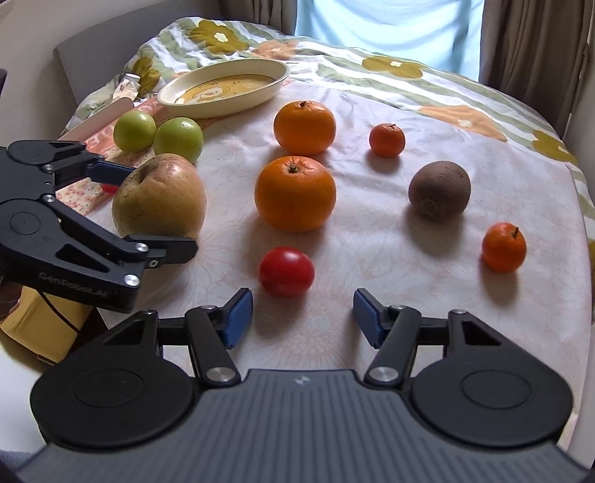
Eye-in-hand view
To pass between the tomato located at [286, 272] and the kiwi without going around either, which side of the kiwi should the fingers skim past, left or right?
left

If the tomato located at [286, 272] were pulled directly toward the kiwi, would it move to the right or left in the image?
right

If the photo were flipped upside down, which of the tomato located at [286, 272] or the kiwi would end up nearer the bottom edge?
the kiwi

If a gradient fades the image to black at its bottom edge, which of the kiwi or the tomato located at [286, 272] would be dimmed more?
the tomato

